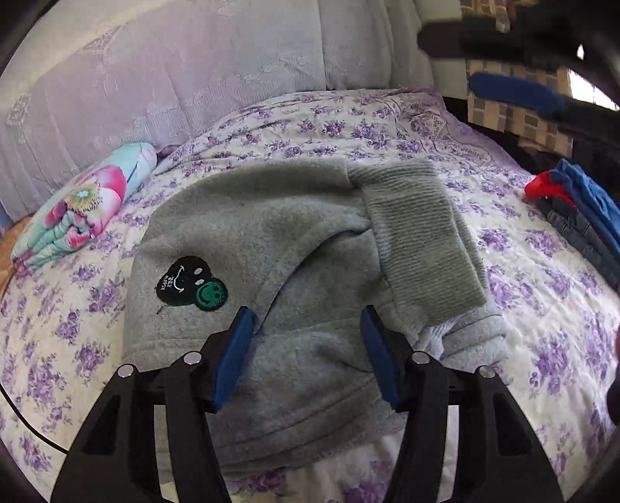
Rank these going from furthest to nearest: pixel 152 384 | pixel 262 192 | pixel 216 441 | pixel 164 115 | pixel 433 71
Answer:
pixel 433 71, pixel 164 115, pixel 262 192, pixel 216 441, pixel 152 384

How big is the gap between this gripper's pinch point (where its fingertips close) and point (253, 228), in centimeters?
5.9

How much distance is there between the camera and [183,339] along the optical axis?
0.109 metres

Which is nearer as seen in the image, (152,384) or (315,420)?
(152,384)

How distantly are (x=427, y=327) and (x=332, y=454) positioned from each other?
82mm

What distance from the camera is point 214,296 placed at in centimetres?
12.4

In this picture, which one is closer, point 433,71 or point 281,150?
point 281,150

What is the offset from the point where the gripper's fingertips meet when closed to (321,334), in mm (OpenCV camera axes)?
(7, 4, -21)

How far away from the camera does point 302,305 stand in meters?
0.118

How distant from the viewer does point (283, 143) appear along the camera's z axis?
0.567 meters

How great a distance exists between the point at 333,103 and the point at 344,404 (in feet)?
2.327

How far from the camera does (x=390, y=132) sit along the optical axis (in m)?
0.565

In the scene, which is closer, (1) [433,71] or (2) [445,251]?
(2) [445,251]

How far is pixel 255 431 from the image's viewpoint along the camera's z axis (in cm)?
8.7

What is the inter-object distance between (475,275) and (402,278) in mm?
36

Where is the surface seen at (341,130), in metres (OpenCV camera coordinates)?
(0.089, -0.324, 0.559)

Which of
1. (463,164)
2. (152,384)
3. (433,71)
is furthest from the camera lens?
(433,71)

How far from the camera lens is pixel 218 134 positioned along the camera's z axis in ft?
1.858

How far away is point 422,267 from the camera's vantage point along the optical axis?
10.1 cm

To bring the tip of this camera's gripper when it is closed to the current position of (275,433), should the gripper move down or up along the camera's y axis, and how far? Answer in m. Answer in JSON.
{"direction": "down", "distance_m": 0.049}

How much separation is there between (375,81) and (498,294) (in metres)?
0.787

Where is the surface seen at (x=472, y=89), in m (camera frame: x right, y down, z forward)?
(0.450, -0.450, 0.409)

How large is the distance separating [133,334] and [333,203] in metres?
0.143

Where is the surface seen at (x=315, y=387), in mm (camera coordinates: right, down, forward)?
(4, 61, 97)

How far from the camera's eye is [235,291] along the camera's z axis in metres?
0.125

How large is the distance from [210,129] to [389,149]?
1.637 feet

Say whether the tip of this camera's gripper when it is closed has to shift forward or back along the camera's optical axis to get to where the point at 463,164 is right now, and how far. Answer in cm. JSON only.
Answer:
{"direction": "forward", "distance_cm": 29.9}
